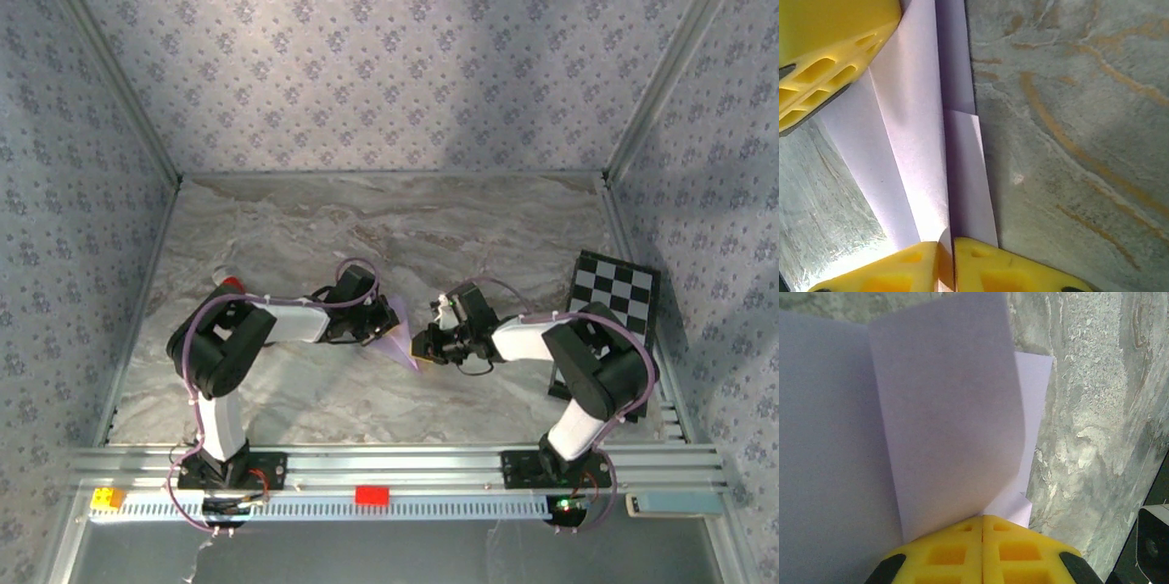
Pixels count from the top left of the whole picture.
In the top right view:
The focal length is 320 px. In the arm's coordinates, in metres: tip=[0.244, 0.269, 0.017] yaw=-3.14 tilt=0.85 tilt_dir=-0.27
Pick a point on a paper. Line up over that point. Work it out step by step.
Paper: pixel (919, 119)
Where the gripper would land: (948, 255)
Gap right in the picture ≈ -0.014 m
Gap up in the picture ≈ 0.039 m
Picture right, in the arm's axes = (cos(yaw), sin(yaw)) = (cos(-3.14), sin(-3.14)) = (-1.000, -0.002)
Picture up, in the arm's axes = (-sin(yaw), cos(yaw)) = (0.002, -1.000)
Move = gap right * picture right + gap up * picture up = -0.014 * (-1.000, -0.002) + 0.039 * (0.002, -1.000) = (0.014, -0.039) m
Goal = tip + move = (0.244, 0.269) + (0.014, -0.039) = (0.258, 0.230) m
Length of the move = sqrt(0.014^2 + (-0.039)^2) = 0.041 m
Lined up before the move (within 0.02 m)? 0.041 >= 0.02, so no
